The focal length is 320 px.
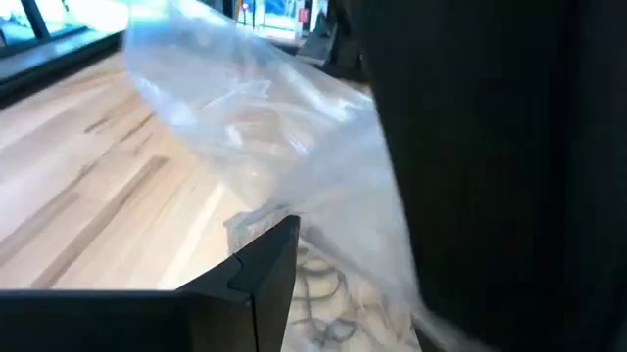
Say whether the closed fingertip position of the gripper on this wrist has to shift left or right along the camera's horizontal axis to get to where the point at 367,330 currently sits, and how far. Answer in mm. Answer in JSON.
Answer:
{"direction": "right", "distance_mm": 24}

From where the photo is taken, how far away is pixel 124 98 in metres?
0.400

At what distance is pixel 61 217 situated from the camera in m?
0.248

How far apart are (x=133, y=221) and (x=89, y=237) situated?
31 millimetres

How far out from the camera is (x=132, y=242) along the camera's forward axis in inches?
9.43

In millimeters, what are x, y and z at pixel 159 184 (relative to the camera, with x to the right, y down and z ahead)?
(-144, 5, 290)

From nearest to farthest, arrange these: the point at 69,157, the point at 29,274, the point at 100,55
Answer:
1. the point at 29,274
2. the point at 69,157
3. the point at 100,55

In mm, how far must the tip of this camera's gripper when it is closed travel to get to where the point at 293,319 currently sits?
128

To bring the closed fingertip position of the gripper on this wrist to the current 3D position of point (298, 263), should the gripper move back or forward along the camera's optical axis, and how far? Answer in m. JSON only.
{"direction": "forward", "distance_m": 0.135}

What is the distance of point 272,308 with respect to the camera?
7.1cm

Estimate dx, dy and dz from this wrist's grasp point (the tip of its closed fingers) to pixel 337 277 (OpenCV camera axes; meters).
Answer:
(0.006, 0.056, 0.130)

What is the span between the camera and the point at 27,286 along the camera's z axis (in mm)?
204

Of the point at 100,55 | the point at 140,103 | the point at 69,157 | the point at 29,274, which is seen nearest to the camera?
the point at 29,274

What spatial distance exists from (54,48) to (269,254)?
0.566 meters

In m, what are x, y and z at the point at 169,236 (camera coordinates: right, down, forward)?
(-0.115, 0.046, 0.249)

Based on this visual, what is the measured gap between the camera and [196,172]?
1.018 ft

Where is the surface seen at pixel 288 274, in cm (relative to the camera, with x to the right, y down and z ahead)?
(-0.7, 2.6, 8.5)

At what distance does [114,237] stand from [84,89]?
0.269m

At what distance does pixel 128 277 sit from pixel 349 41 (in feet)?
1.470

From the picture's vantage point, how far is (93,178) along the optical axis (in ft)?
0.937

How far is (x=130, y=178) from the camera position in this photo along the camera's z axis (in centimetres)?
29.2

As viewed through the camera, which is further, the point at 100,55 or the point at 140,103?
the point at 100,55

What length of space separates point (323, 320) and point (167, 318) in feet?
0.644

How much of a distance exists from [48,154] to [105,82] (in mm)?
166

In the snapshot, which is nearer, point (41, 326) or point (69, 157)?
point (41, 326)

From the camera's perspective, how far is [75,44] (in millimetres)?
469

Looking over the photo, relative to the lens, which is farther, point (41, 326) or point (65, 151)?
point (65, 151)
